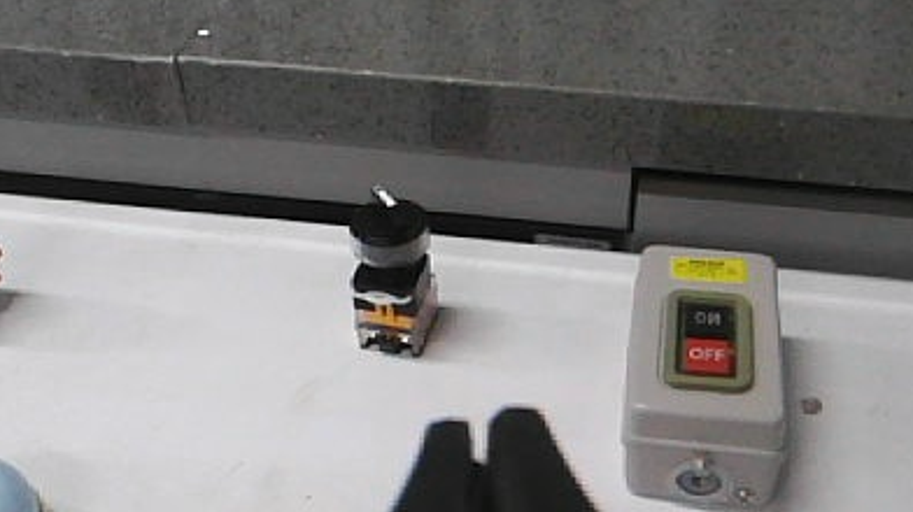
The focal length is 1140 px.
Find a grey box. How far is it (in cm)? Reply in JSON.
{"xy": [706, 410], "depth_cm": 40.4}
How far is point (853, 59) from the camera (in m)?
0.509
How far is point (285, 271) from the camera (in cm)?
54.9
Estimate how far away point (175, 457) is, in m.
0.457
